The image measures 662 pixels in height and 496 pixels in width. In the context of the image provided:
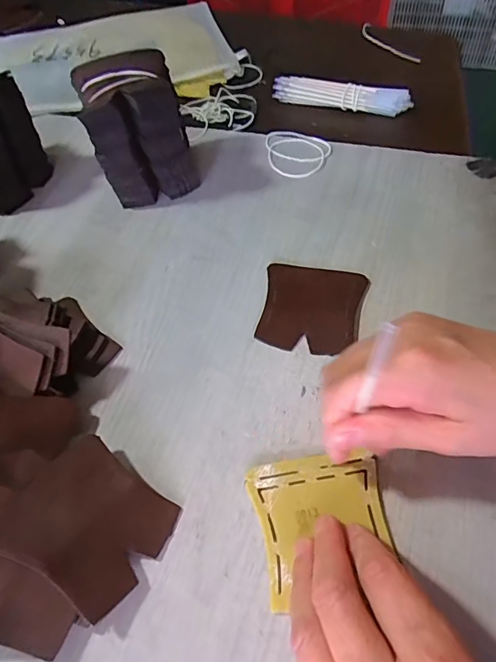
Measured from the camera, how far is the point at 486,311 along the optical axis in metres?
0.335

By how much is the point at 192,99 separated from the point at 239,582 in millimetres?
512

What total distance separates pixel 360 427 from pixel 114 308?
218 millimetres

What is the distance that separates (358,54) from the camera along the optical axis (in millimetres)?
606

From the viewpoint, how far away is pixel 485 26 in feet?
6.617

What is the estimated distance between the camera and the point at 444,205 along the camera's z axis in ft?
1.335

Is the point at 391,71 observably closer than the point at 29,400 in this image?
No

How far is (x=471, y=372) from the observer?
0.682 ft

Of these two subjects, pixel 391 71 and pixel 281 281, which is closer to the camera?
pixel 281 281

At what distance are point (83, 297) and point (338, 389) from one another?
0.760 feet

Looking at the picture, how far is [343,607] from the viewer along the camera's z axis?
0.196m

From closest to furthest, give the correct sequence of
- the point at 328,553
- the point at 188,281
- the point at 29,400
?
the point at 328,553
the point at 29,400
the point at 188,281

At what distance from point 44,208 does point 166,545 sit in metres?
0.335

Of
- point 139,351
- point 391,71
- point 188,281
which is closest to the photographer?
point 139,351

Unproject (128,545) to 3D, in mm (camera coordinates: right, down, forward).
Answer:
(-65, 117, 254)

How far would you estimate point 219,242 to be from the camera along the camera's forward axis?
1.319ft

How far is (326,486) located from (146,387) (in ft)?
0.440

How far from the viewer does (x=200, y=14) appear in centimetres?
67.0

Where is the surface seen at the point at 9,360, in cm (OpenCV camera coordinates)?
(-15.3, 1.9, 30.0)

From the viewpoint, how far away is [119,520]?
0.260m

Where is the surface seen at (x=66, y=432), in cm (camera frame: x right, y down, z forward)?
(-11.3, 6.3, 29.2)

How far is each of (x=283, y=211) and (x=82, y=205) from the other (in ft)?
0.623

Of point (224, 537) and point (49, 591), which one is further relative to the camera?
point (224, 537)
